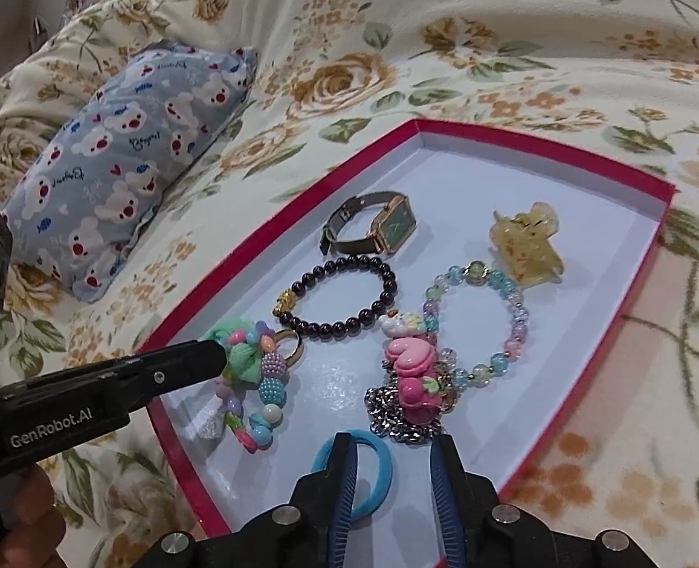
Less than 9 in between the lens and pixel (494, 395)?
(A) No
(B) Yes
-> B
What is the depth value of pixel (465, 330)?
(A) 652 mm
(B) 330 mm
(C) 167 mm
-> C
